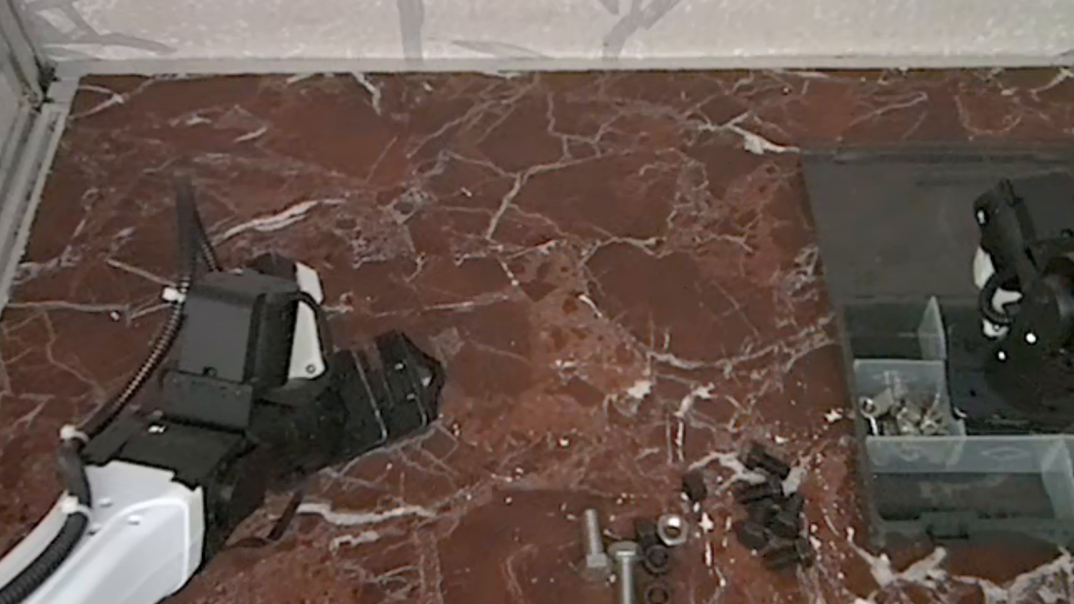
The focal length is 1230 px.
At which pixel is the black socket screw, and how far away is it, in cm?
(771, 508), 93.2 cm
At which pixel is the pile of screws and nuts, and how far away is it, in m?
(641, 579), 0.894 m
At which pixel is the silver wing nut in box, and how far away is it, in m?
(894, 411), 0.964 m
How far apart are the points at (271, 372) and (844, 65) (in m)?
0.74
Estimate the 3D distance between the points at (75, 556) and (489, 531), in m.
0.43
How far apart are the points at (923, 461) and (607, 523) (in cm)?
24.9
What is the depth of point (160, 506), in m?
0.59
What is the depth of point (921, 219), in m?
1.12
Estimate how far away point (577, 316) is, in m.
1.05
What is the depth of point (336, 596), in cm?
89.8
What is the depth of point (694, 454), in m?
0.97
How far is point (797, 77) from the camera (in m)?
1.24
